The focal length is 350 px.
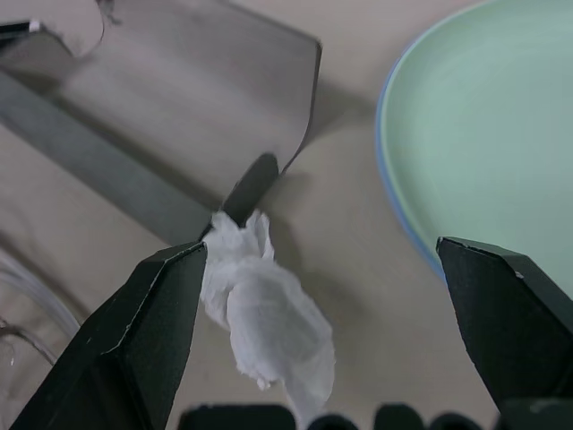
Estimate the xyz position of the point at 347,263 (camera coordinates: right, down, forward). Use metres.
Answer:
(0.027, 0.020, 0.147)

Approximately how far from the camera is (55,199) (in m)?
0.17

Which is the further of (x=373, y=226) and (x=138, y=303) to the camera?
(x=373, y=226)

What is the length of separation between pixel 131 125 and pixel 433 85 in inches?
6.29

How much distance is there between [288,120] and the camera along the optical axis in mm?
179

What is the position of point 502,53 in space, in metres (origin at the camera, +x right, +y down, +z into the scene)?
(0.117, -0.086, 0.184)

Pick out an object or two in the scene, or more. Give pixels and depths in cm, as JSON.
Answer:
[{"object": "crumpled white tissue", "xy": [269, 313], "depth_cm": 12.1}]

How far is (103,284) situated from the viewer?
0.15 meters

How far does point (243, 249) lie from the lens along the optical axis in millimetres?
140

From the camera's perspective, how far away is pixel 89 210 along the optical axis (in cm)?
16.3

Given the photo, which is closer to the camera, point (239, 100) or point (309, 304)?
point (309, 304)

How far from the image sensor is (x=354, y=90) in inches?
7.05

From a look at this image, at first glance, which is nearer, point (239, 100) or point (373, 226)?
point (373, 226)

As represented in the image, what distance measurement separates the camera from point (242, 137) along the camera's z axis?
0.586ft

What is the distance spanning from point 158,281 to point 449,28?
0.625 feet

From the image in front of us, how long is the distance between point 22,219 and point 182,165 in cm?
7.8

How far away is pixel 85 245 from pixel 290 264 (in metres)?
0.09

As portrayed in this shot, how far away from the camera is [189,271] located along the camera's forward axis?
91 millimetres
